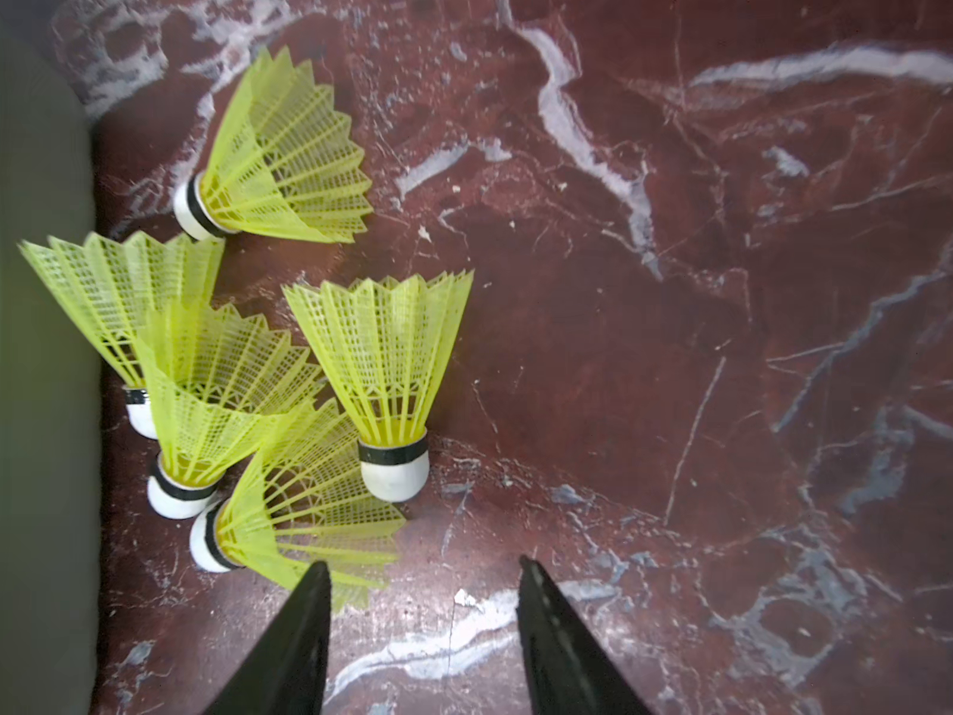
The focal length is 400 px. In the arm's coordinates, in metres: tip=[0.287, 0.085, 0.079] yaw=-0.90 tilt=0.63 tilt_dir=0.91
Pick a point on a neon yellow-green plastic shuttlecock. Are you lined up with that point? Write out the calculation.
Neon yellow-green plastic shuttlecock: at (310, 478)
Where the gripper would land if it went straight down: (453, 515)
Error right in the picture ≈ -0.060 m
Error up in the picture ≈ 0.013 m
Picture right, in the arm's axes = (cos(yaw), sin(yaw)) = (cos(-0.90), sin(-0.90)) = (0.622, -0.783)
Picture up, in the arm's axes = (-sin(yaw), cos(yaw)) = (0.783, 0.622)
Move = error right * picture right + error up * picture up = -0.060 * (0.622, -0.783) + 0.013 * (0.783, 0.622) = (-0.027, 0.055) m
Target = tip + move = (0.287, 0.085) + (-0.027, 0.055) = (0.260, 0.140) m
Length of the move = sqrt((-0.027)^2 + 0.055^2) = 0.061 m
Lined up (within 0.02 m)? 0.061 >= 0.02, so no
